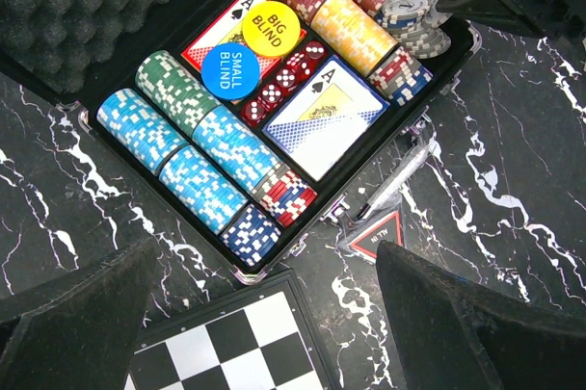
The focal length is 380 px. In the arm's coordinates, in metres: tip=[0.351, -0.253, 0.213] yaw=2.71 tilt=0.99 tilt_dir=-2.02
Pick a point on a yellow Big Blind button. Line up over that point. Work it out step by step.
Yellow Big Blind button: at (272, 27)
Where the gripper would land: (260, 248)
Gap right in the picture: about 0.009 m
Gap up in the picture: about 0.189 m
Picture right, in the arm's axes = (cos(yaw), sin(yaw)) = (cos(2.71), sin(2.71)) = (-0.908, 0.418)
Picture up, in the arm's axes = (-sin(yaw), cos(yaw)) = (-0.418, -0.908)
Move = gap right * picture right + gap up * picture up = 0.009 * (-0.908, 0.418) + 0.189 * (-0.418, -0.908) = (-0.087, -0.168) m
Goal = tip + move = (0.351, -0.253) + (-0.087, -0.168) = (0.264, -0.421) m
Length of the move = sqrt((-0.087)^2 + (-0.168)^2) = 0.189 m
Lined up before the move (within 0.02 m)? 0.189 >= 0.02, so no
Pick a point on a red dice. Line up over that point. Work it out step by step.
Red dice: at (272, 94)
Where the gripper would land: (260, 248)
Gap right in the picture: about 0.010 m
Gap up in the picture: about 0.131 m
Picture right, in the arm's axes = (cos(yaw), sin(yaw)) = (cos(2.71), sin(2.71)) = (-0.908, 0.418)
Picture up, in the arm's axes = (-sin(yaw), cos(yaw)) = (-0.418, -0.908)
Move = gap right * picture right + gap up * picture up = 0.010 * (-0.908, 0.418) + 0.131 * (-0.418, -0.908) = (-0.064, -0.115) m
Goal = tip + move = (0.351, -0.253) + (-0.064, -0.115) = (0.287, -0.368) m
Length of the move = sqrt((-0.064)^2 + (-0.115)^2) = 0.132 m
Lined up before the move (within 0.02 m)? 0.132 >= 0.02, so no
